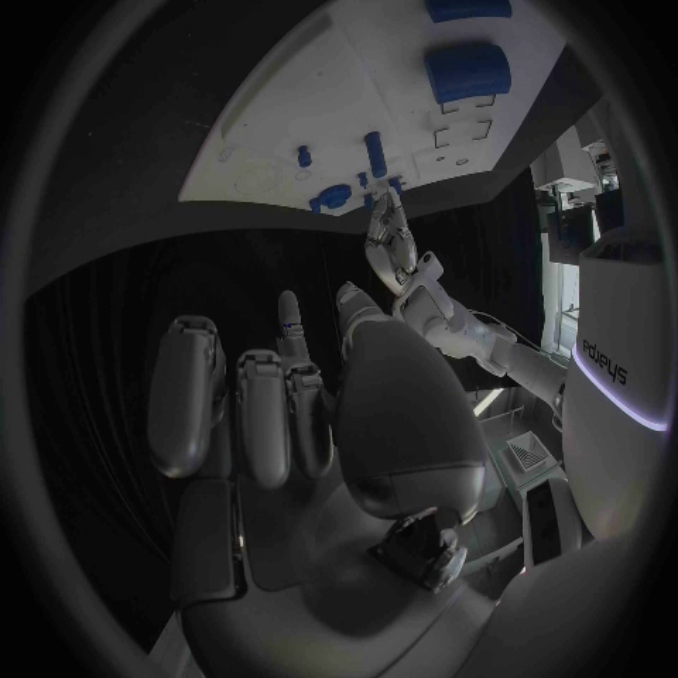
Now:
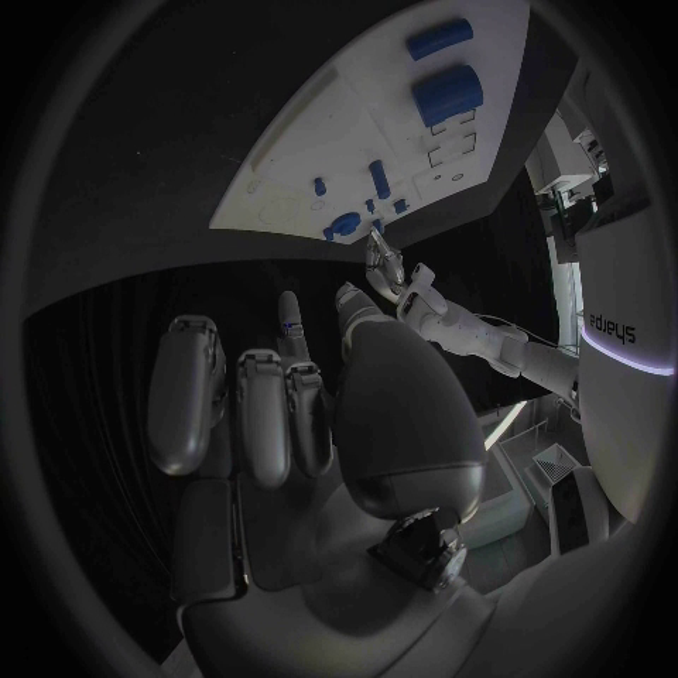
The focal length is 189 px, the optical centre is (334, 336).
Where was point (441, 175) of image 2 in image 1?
[444, 157]
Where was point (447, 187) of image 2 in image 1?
[448, 169]
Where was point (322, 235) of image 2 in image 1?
[308, 205]
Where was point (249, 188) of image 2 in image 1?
[221, 156]
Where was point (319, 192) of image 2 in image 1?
[304, 163]
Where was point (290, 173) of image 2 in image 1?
[268, 139]
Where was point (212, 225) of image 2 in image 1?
[182, 197]
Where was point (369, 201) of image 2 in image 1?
[362, 174]
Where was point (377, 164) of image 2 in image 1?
[374, 136]
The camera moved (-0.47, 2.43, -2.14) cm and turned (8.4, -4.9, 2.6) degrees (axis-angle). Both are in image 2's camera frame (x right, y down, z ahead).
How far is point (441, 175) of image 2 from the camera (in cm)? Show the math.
Same point in image 1: (444, 157)
Lens distortion: too large to triangulate
Estimated depth ≈ 24.8 cm
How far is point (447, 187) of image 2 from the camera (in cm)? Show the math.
Same point in image 1: (448, 169)
Lens distortion: too large to triangulate
Estimated depth ≈ 29.2 cm
